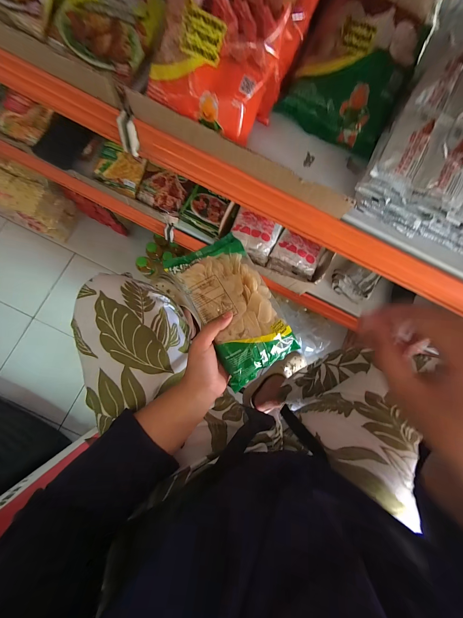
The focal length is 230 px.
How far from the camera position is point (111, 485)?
28.4 cm

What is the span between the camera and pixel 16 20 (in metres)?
0.240

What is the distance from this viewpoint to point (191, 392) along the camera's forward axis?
28.5 centimetres

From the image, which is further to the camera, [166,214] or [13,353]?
[13,353]

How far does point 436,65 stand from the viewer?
0.707ft

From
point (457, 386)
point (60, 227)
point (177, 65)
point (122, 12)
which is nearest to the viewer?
point (457, 386)

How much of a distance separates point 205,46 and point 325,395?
552 millimetres

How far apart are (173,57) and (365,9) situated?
7.43 inches

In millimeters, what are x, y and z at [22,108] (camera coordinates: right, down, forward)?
(-432, -414, 477)

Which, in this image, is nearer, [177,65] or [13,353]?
[177,65]

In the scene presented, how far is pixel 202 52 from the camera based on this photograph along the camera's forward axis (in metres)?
0.197

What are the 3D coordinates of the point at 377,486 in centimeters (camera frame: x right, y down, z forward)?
(23.4, 28.3, 36.8)

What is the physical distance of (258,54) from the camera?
19.2 centimetres

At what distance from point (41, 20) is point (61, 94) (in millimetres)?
62

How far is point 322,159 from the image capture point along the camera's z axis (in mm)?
261

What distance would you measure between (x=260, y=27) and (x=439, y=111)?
0.174 meters

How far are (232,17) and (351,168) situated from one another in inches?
6.78

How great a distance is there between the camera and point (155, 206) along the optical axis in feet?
1.555

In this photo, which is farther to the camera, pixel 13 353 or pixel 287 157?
pixel 13 353

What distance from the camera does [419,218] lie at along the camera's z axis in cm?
22.2

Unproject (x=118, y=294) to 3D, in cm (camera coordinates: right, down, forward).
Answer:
(-16.8, -2.2, 34.2)

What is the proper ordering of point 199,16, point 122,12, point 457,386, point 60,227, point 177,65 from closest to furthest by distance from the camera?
1. point 457,386
2. point 199,16
3. point 177,65
4. point 122,12
5. point 60,227

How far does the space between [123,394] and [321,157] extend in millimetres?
386
